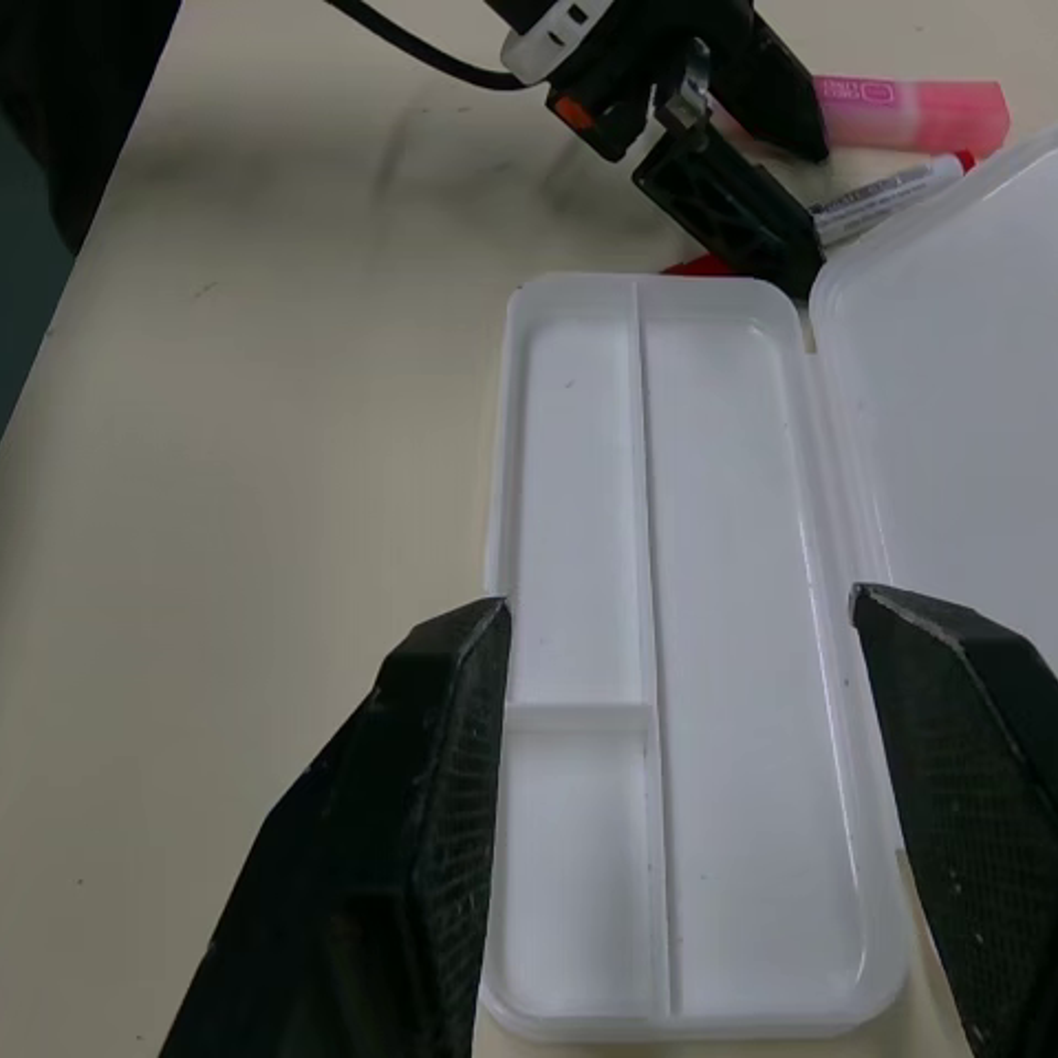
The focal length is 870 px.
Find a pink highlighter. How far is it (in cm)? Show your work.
Pixel: (900, 115)
Edges: (826, 114), (1009, 120)
Apparent size = sqrt((1009 - 826)**2 + (120 - 114)**2) = 183 px
True size ~ 7.0 cm
Depth = focal length * true size / apparent size = 870 * 7.0 / 183 = 33.3 cm
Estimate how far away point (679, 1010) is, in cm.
17.5
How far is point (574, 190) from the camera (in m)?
0.297
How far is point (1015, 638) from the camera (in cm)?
7.8
